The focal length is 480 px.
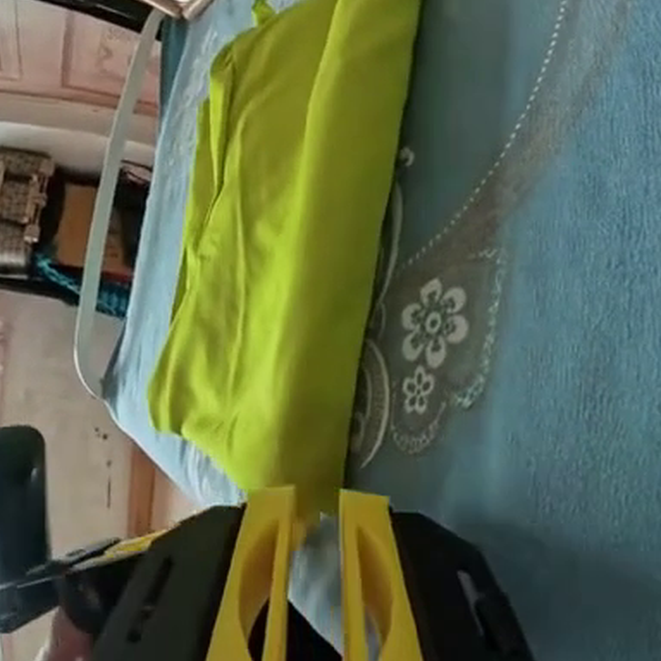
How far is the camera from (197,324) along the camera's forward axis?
406 mm

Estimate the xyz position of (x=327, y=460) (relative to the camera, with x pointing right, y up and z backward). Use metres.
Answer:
(-0.001, -0.066, -0.242)

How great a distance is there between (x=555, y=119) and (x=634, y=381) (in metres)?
0.119

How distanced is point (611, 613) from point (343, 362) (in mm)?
173

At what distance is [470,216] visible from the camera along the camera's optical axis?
224 mm

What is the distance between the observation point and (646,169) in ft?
0.495

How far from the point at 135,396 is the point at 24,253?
1.821m

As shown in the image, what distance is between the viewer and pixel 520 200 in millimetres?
200

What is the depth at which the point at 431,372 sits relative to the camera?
0.721ft

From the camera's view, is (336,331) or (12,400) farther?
(12,400)

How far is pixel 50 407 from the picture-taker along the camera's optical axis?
289.7 centimetres

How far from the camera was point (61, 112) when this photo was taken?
6.321ft

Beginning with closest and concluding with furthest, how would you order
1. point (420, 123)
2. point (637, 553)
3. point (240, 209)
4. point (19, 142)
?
point (637, 553) < point (420, 123) < point (240, 209) < point (19, 142)

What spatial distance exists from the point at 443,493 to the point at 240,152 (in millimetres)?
310

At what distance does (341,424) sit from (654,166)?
0.184 meters

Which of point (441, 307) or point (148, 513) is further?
point (148, 513)

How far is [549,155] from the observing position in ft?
0.628

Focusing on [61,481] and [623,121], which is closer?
[623,121]

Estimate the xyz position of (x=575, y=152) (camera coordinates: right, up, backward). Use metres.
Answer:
(0.094, 0.077, -0.180)

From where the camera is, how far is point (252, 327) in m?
0.340

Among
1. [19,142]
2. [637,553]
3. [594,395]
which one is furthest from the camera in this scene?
[19,142]

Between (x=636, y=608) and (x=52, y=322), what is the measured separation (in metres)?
3.361

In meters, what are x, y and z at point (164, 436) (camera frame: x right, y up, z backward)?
(-0.216, -0.128, -0.596)
